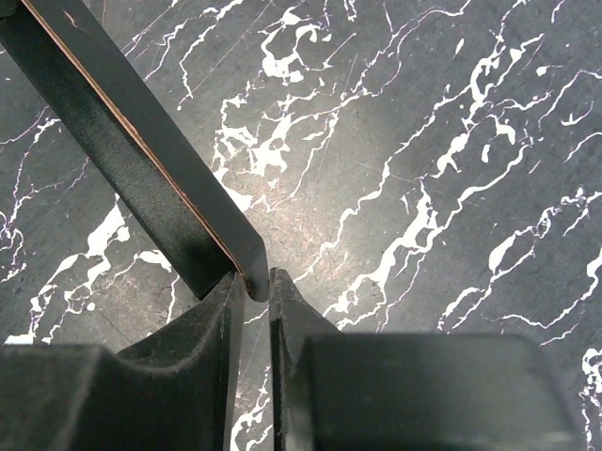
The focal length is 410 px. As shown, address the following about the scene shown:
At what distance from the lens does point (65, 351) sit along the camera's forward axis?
0.032 m

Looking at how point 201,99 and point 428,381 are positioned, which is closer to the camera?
point 428,381

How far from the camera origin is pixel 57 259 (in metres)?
0.211

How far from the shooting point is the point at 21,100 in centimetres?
20.7

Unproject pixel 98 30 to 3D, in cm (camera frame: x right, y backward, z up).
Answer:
(-7.5, -14.6, 7.2)

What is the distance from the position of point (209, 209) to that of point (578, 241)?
0.255 m

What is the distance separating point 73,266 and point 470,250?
23.6 centimetres

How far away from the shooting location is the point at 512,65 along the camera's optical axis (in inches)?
10.59

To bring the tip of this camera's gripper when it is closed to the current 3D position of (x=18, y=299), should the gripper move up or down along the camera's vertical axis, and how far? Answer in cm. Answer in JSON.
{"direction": "down", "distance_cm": 2.0}

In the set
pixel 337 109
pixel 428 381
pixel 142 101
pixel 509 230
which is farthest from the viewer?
pixel 509 230

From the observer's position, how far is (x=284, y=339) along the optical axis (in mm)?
82

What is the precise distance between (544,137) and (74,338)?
31.2 cm

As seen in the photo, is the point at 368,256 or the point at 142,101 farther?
the point at 368,256

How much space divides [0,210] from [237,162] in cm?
12.9

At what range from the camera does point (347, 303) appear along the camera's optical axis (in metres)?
0.246

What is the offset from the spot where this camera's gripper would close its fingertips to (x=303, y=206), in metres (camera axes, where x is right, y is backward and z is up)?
(0.018, -0.092, 0.030)

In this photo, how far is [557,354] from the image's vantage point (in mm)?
278

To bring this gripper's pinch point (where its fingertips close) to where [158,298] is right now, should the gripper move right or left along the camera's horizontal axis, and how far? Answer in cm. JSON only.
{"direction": "left", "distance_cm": 6.3}

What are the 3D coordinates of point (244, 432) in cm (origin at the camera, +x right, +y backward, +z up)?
(-3.3, -23.3, -12.1)

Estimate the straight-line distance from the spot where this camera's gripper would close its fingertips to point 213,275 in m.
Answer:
0.016

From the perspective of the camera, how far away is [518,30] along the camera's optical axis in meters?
0.270

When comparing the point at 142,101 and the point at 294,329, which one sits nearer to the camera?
the point at 294,329

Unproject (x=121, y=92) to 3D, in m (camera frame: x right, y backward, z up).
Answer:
(-0.063, -0.140, 0.047)

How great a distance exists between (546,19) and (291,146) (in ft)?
0.627

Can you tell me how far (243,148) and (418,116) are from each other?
4.32 inches

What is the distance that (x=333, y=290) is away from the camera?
244mm

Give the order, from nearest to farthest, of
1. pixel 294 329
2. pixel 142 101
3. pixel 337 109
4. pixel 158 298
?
pixel 294 329
pixel 142 101
pixel 158 298
pixel 337 109
